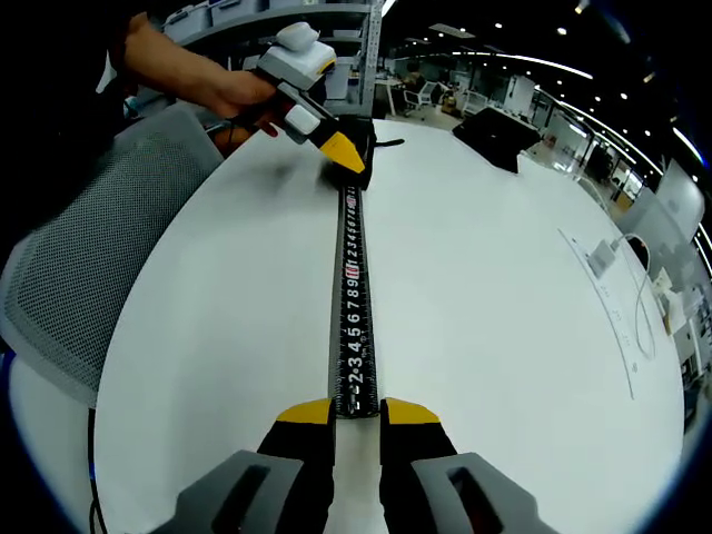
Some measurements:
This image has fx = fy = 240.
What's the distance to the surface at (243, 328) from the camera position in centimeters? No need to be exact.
15 centimeters
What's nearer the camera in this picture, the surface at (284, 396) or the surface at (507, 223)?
The surface at (284, 396)
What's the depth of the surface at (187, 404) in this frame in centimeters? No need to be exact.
11 centimeters
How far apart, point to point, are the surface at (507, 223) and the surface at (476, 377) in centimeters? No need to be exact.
23 centimeters
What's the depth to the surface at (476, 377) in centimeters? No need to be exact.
14 centimeters
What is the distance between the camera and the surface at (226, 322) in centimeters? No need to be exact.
15 centimeters
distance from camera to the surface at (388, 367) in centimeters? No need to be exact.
15 centimeters
